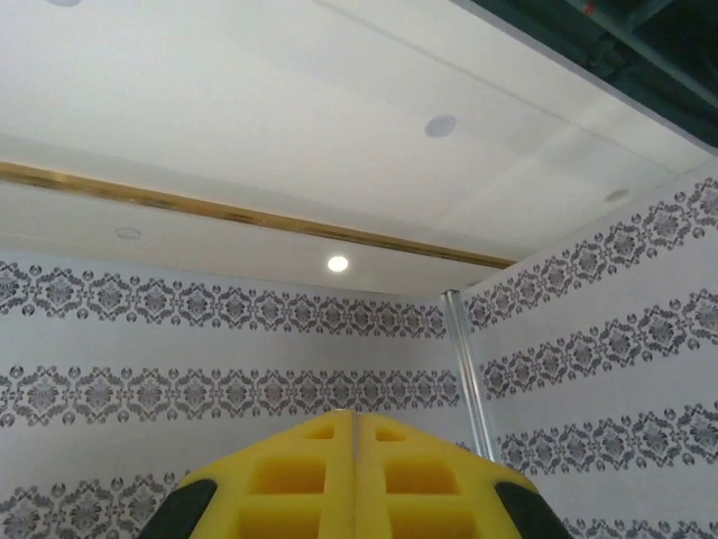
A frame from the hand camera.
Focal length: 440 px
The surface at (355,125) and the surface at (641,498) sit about 0.67 m from each other.
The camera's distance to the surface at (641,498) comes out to 0.60 m.
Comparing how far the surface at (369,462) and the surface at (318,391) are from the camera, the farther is the surface at (318,391).
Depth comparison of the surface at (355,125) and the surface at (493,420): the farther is the surface at (493,420).
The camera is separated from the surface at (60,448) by 0.51 m.
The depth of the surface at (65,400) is 0.54 m.
